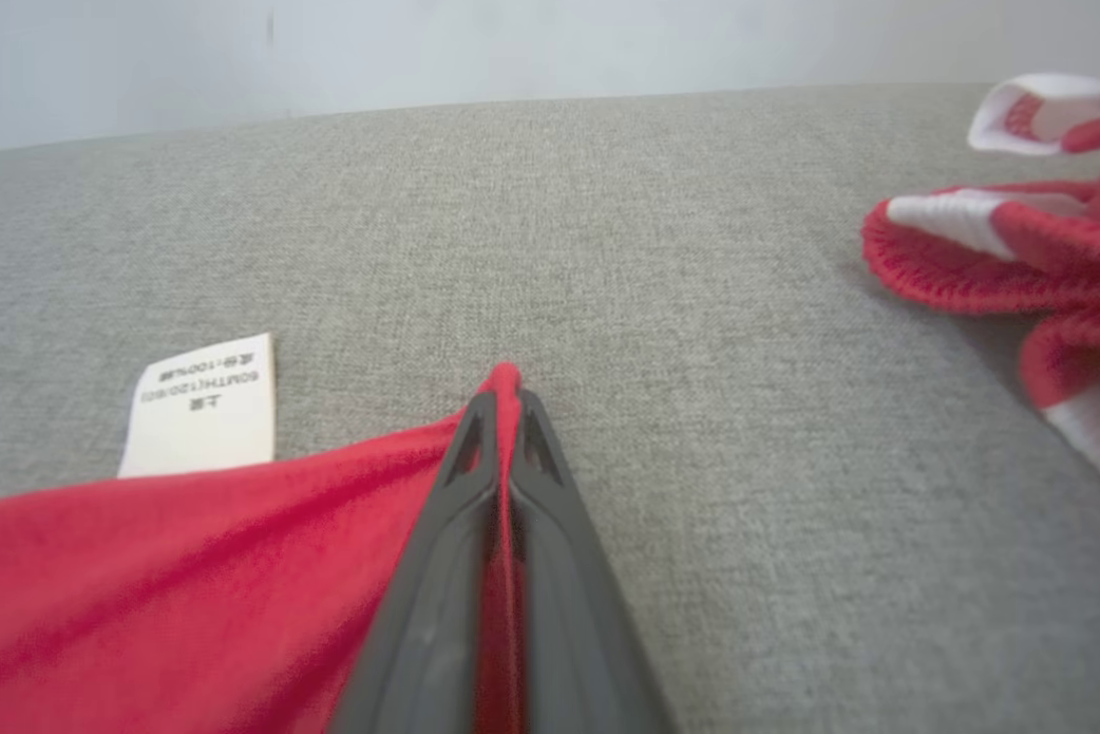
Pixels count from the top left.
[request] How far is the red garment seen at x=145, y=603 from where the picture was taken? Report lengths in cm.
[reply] 8.6 cm
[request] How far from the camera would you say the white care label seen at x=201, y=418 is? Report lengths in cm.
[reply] 10.1 cm
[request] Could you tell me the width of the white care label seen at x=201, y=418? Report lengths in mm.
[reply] 30 mm
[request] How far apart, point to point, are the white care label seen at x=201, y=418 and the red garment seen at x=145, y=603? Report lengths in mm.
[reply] 34 mm
